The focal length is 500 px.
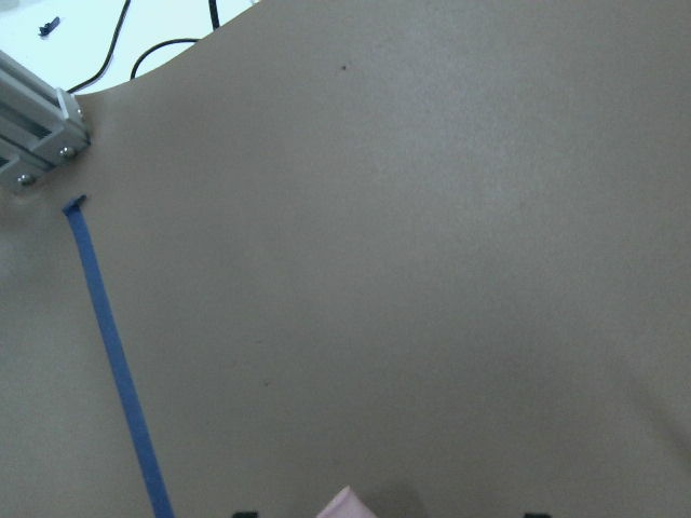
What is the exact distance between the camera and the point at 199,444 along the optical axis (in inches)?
9.82

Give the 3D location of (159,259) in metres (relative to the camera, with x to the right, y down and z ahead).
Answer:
(-0.108, 0.001, 0.286)

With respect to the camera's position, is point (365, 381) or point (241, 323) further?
point (241, 323)

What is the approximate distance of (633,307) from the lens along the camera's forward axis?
21.4cm

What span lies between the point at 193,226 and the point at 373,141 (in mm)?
112

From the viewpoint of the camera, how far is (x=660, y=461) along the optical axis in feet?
0.647

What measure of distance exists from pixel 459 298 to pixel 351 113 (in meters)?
0.120

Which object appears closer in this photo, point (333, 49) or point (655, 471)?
point (655, 471)

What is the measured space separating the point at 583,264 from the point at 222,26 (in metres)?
0.260

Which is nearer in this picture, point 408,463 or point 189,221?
point 408,463

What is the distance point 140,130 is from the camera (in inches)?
12.44

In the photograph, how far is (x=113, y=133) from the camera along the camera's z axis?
1.054ft

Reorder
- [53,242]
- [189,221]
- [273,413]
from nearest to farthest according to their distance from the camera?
[273,413], [189,221], [53,242]

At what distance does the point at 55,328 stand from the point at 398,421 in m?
0.208

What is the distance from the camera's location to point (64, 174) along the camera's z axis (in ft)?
1.060

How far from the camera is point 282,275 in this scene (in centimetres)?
26.2

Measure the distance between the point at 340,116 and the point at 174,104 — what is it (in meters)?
0.112

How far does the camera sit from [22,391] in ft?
0.939

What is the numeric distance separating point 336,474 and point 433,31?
23.7cm

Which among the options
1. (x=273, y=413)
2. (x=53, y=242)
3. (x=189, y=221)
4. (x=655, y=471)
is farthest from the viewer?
(x=53, y=242)

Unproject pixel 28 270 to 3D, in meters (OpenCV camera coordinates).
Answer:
(-0.198, 0.008, 0.309)

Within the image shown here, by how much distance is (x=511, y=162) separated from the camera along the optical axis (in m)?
0.246

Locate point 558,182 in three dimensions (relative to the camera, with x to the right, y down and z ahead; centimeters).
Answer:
(10.1, -3.5, 23.7)
